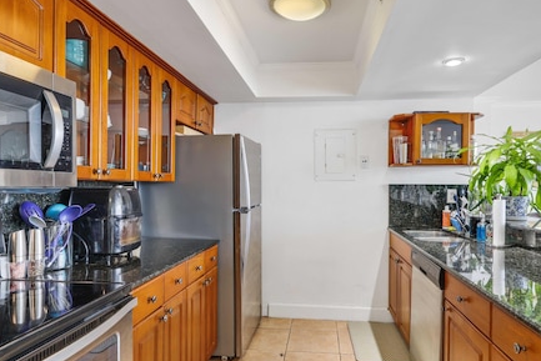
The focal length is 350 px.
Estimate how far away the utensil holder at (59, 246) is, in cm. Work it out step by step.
Edges: (59, 222), (58, 270)
Actual size: about 21.1 cm
Apparent size = sqrt((59 - 58)^2 + (270 - 222)^2) = 48 px
Distance = focal length * actual size / apparent size = 350 * 21.1 / 48 = 153.9 cm
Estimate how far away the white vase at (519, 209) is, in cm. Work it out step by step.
Edges: (505, 208), (530, 208)
Actual size: about 15.9 cm
Apparent size = 530 - 505 = 25 px
Distance = focal length * actual size / apparent size = 350 * 15.9 / 25 = 222.6 cm
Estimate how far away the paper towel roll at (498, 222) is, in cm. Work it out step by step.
Edges: (499, 196), (498, 247)
Actual size: about 32.2 cm
Apparent size = sqrt((499 - 498)^2 + (247 - 196)^2) = 51 px
Distance = focal length * actual size / apparent size = 350 * 32.2 / 51 = 221.0 cm
